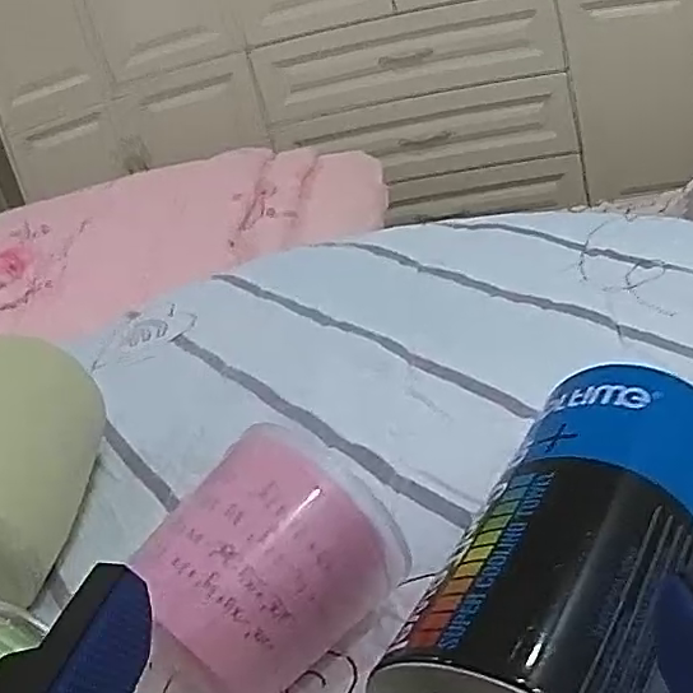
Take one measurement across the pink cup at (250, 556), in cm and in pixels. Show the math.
True size ≈ 5.8 cm
Opposite edges: (191, 493), (333, 644)
Size in the image = √((333 − 191)² + (644 − 493)²) = 207 px
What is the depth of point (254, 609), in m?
0.19
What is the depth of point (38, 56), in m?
1.92
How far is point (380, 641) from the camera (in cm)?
22.7
